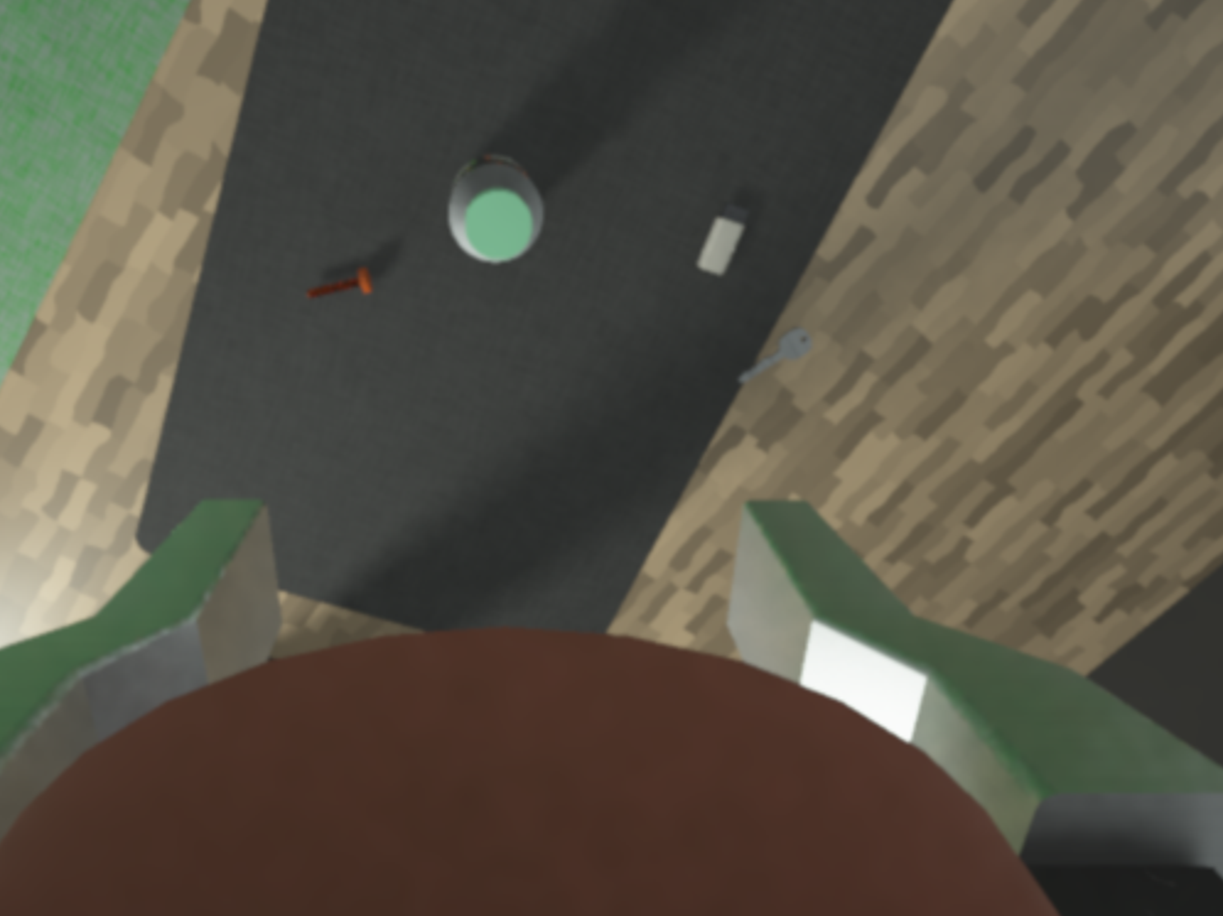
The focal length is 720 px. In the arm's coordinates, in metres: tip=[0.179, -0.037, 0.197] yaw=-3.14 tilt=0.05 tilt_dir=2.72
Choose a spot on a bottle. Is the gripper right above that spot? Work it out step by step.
Bottle: pixel (494, 207)
Where the gripper would land: (481, 244)
Error right in the image ≈ 0.006 m
Error up in the image ≈ 0.017 m
Image right, in the arm's axes = (cos(yaw), sin(yaw)) = (cos(-3.14), sin(-3.14)) = (-1.000, -0.002)
Image up, in the arm's axes = (-sin(yaw), cos(yaw)) = (0.002, -1.000)
Move = error right × image right + error up × image up = 0.006 × (-1.000, -0.002) + 0.017 × (0.002, -1.000) = (-0.006, -0.017) m
Goal = tip + move = (0.179, -0.037) + (-0.006, -0.017) = (0.173, -0.054) m
Length of the move = √((-0.006)² + (-0.017)²) = 0.018 m
Lined up (within 0.02 m)? 0.018 < 0.02, so yes
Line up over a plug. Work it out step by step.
Plug: pixel (723, 239)
Where the gripper would land: (481, 244)
Error right in the image ≈ 0.146 m
Error up in the image ≈ -0.016 m
Image right, in the arm's axes = (cos(yaw), sin(yaw)) = (cos(-3.14), sin(-3.14)) = (-1.000, -0.002)
Image up, in the arm's axes = (-sin(yaw), cos(yaw)) = (0.002, -1.000)
Move = error right × image right + error up × image up = 0.146 × (-1.000, -0.002) + (-0.016) × (0.002, -1.000) = (-0.146, 0.016) m
Goal = tip + move = (0.179, -0.037) + (-0.146, 0.016) = (0.033, -0.021) m
Length of the move = √((-0.146)² + 0.016²) = 0.147 m
Already lined up (within 0.02 m)? 0.147 ≥ 0.02, so no
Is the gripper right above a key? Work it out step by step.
Key: pixel (787, 349)
Where the gripper would land: (481, 244)
Error right in the image ≈ 0.198 m
Error up in the image ≈ -0.088 m
Image right, in the arm's axes = (cos(yaw), sin(yaw)) = (cos(-3.14), sin(-3.14)) = (-1.000, -0.002)
Image up, in the arm's axes = (-sin(yaw), cos(yaw)) = (0.002, -1.000)
Move = error right × image right + error up × image up = 0.198 × (-1.000, -0.002) + (-0.088) × (0.002, -1.000) = (-0.198, 0.088) m
Goal = tip + move = (0.179, -0.037) + (-0.198, 0.088) = (-0.019, 0.051) m
Length of the move = √((-0.198)² + 0.088²) = 0.217 m
Lined up (within 0.02 m)? 0.217 ≥ 0.02, so no
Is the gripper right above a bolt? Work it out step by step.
Bolt: pixel (342, 286)
Where the gripper would land: (481, 244)
Error right in the image ≈ -0.081 m
Error up in the image ≈ -0.043 m
Image right, in the arm's axes = (cos(yaw), sin(yaw)) = (cos(-3.14), sin(-3.14)) = (-1.000, -0.002)
Image up, in the arm's axes = (-sin(yaw), cos(yaw)) = (0.002, -1.000)
Move = error right × image right + error up × image up = -0.081 × (-1.000, -0.002) + (-0.043) × (0.002, -1.000) = (0.081, 0.043) m
Goal = tip + move = (0.179, -0.037) + (0.081, 0.043) = (0.260, 0.006) m
Length of the move = √(0.081² + 0.043²) = 0.092 m
Lined up (within 0.02 m)? 0.092 ≥ 0.02, so no
